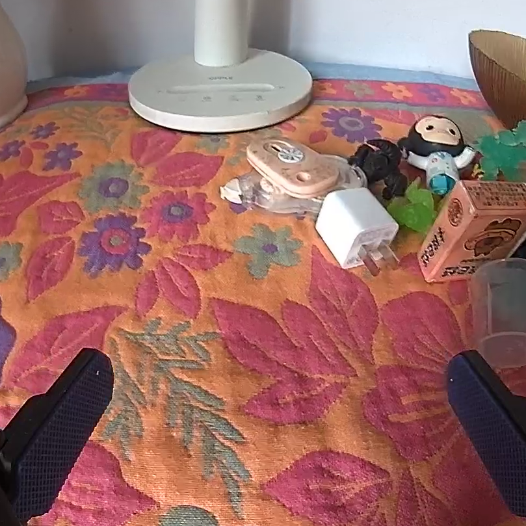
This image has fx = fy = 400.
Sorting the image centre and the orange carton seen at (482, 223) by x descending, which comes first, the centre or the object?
the object
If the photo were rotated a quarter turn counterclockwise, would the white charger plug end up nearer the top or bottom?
top
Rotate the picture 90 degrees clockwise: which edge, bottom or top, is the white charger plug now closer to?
bottom
